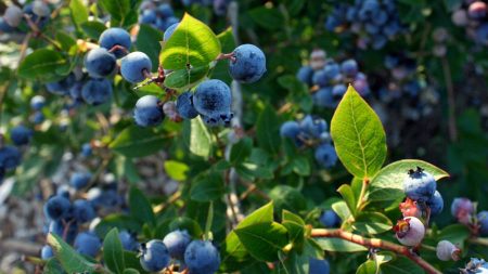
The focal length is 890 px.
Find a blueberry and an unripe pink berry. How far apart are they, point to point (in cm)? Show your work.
Blueberry: at (247, 64), depth ≈ 34.7 cm
Unripe pink berry: at (410, 231), depth ≈ 35.5 cm
Offset across the image ≈ 9.3 cm
Depth offset = 35.5 - 34.7 = 0.8 cm
Straight-line distance = sqrt(offset across the image^2 + depth offset^2) = sqrt(9.3^2 + 0.8^2) = 9.3 cm
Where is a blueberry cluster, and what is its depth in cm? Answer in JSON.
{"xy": [203, 93], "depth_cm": 33.8}
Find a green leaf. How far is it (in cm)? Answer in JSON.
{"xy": [358, 135], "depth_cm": 36.9}
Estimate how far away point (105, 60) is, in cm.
40.4
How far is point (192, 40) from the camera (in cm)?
33.5
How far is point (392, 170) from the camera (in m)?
0.378
